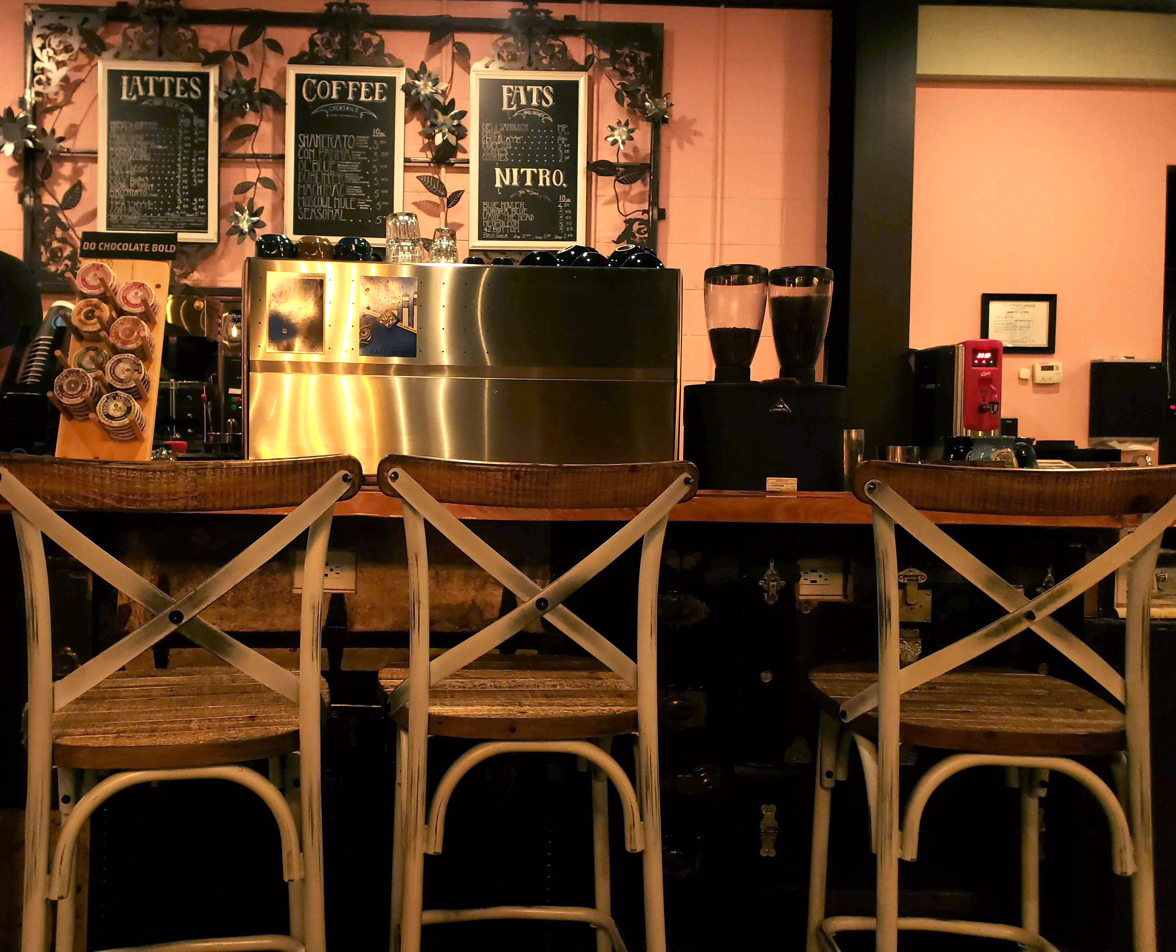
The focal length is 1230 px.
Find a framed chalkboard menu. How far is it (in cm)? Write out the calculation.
Position in the image: (528, 158)
Opposite edges: (528, 247), (530, 71)
Span in pixels = √((530 − 528)² + (247 − 71)²) = 176 px
True span ≈ 50.1 cm
Distance = focal length × true span / span in pixels = 1230 × 50.1 / 176 = 350.1 cm
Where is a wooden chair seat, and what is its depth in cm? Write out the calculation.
Position in the image: (986, 711)
Opposite edges: (811, 685), (1124, 728)
Span in pixels = √((1124 − 811)² + (728 − 685)²) = 316 px
True span ≈ 39.3 cm
Distance = focal length × true span / span in pixels = 1230 × 39.3 / 316 = 153.0 cm
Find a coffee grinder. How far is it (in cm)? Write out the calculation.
Position in the image: (769, 408)
Opposite edges: (762, 490), (767, 269)
Span in pixels = √((767 − 762)² + (490 − 269)²) = 221 px
True span ≈ 36.3 cm
Distance = focal length × true span / span in pixels = 1230 × 36.3 / 221 = 202.0 cm
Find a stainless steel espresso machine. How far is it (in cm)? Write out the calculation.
Position in the image: (461, 360)
Opposite edges: (246, 356), (676, 367)
Span in pixels = √((676 − 246)² + (367 − 356)²) = 430 px
True span ≈ 89.9 cm
Distance = focal length × true span / span in pixels = 1230 × 89.9 / 430 = 257.2 cm
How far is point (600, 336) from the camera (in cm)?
259.2
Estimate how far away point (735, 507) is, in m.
1.740
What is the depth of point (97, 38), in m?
3.433
